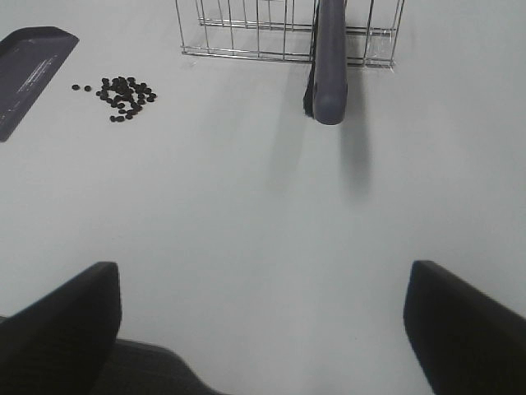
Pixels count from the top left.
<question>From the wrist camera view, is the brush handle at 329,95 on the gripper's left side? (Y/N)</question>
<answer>N</answer>
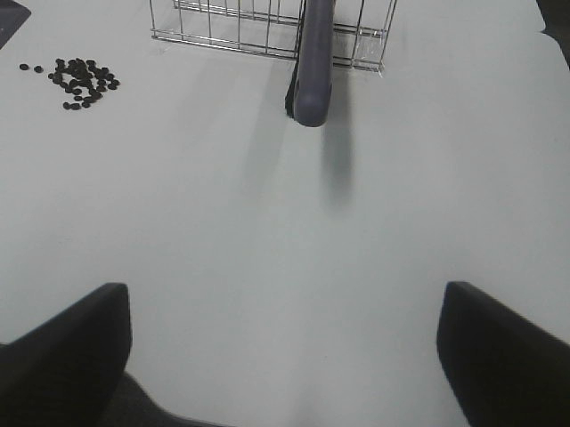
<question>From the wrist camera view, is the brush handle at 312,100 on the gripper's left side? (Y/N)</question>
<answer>N</answer>
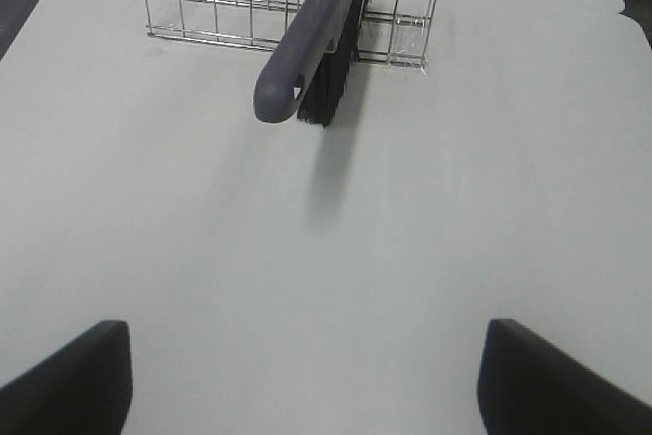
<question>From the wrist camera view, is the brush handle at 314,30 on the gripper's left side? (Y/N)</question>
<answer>N</answer>
